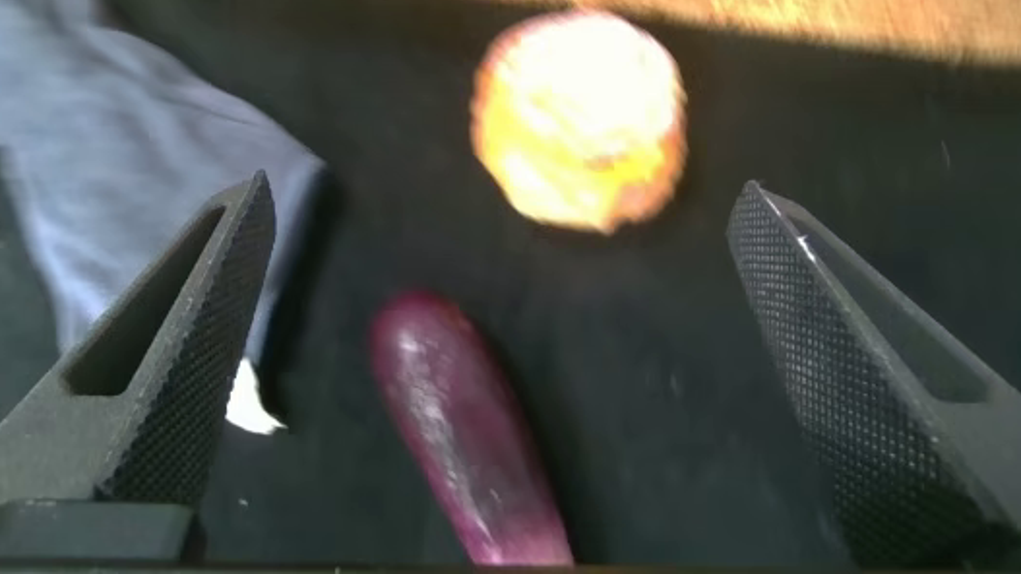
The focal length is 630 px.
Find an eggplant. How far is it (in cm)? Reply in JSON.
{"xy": [456, 415], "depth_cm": 21.4}
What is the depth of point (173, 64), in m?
0.26
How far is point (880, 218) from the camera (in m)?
0.24
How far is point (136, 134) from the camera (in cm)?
24.2
